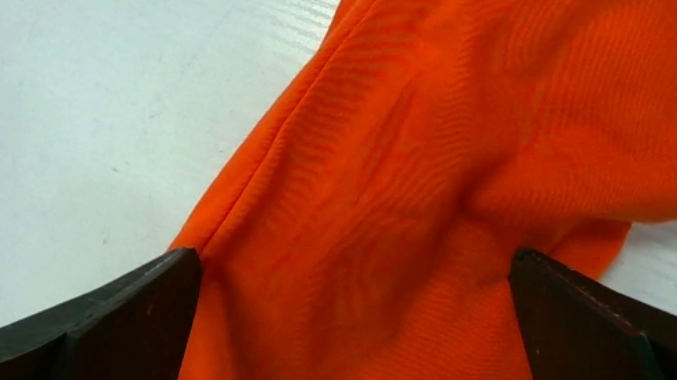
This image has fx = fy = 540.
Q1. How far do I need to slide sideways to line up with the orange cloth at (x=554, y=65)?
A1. Relative to the jaws, the side-to-side position of the orange cloth is 5.2 cm to the right.

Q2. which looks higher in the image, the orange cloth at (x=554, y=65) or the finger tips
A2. The orange cloth at (x=554, y=65) is higher in the image.

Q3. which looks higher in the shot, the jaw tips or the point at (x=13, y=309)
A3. The jaw tips are higher in the shot.

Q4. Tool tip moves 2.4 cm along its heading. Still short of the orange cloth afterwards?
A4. Yes.

